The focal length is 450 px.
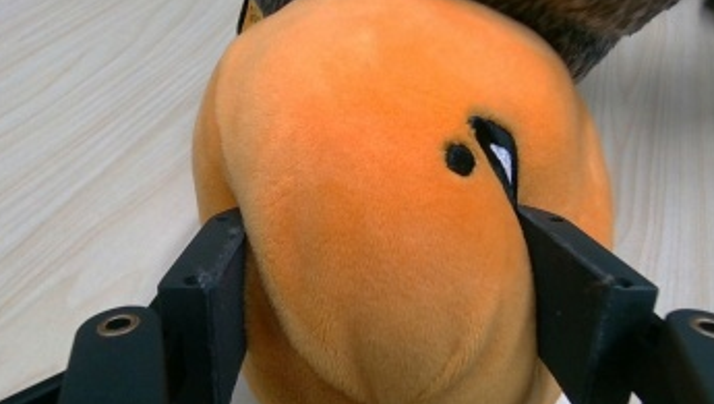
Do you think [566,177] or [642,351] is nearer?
[642,351]

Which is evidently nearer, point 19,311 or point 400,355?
point 400,355

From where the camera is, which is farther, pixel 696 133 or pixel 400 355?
pixel 696 133

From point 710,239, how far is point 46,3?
0.421 meters

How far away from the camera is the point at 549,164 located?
0.095 metres

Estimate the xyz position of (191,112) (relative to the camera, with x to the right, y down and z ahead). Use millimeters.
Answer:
(-88, -47, 237)

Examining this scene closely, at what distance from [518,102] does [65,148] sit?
8.52 inches

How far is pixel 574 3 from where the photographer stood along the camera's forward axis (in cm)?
11.9

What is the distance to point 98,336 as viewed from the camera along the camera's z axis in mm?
59

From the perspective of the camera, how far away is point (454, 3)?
0.340ft

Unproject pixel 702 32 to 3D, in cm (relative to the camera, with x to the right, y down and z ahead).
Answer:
(23.9, -11.8, 31.8)

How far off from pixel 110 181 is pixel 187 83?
0.079 m

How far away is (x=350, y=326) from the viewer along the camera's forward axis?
0.071 m

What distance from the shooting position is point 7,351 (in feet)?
0.489

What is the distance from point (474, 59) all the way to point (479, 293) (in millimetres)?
52

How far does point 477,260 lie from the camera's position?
75 millimetres

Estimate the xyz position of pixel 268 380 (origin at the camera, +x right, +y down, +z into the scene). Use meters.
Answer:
(-0.016, 0.033, 0.082)

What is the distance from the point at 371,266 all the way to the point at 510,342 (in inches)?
1.12

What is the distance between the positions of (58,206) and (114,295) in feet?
0.189

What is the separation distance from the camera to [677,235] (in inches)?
7.72

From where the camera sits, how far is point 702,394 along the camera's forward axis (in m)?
0.052

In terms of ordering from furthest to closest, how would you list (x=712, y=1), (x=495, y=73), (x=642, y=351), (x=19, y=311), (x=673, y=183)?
1. (x=712, y=1)
2. (x=673, y=183)
3. (x=19, y=311)
4. (x=495, y=73)
5. (x=642, y=351)

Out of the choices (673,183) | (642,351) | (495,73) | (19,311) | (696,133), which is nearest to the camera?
(642,351)
